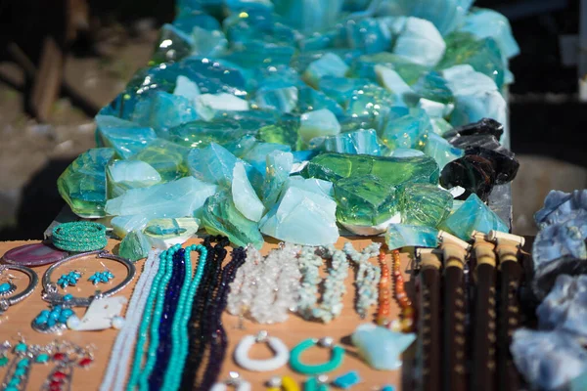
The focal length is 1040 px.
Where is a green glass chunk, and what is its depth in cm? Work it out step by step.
Position in the image: (373, 167)
Opposite edges: (305, 166), (438, 170)
Apparent size = sqrt((438 - 305)^2 + (170 - 166)^2) = 133 px
Actual size ≈ 12.6 cm
Distance from the camera = focal length * actual size / apparent size = 1040 * 12.6 / 133 = 98.5 cm
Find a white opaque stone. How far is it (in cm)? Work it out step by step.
Position in the image: (246, 195)
Opposite edges: (235, 164), (255, 220)
Apparent size = sqrt((255 - 235)^2 + (220 - 164)^2) = 59 px
Actual size ≈ 5.4 cm
Distance from the camera = focal length * actual size / apparent size = 1040 * 5.4 / 59 = 95.2 cm
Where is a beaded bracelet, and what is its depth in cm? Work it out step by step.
Position in the image: (329, 283)
Opposite edges: (320, 320), (325, 247)
Apparent size = sqrt((325 - 320)^2 + (320 - 247)^2) = 73 px
Actual size ≈ 6.0 cm
Distance from the camera = focal length * actual size / apparent size = 1040 * 6.0 / 73 = 85.5 cm
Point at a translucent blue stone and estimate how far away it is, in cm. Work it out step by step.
Position in the image: (162, 199)
Opposite edges: (106, 208), (231, 174)
Apparent size = sqrt((231 - 106)^2 + (208 - 174)^2) = 130 px
Actual size ≈ 12.1 cm
Distance from the camera = focal length * actual size / apparent size = 1040 * 12.1 / 130 = 96.8 cm
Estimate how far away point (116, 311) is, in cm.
84.8
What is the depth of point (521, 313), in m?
0.803
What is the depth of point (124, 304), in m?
0.861
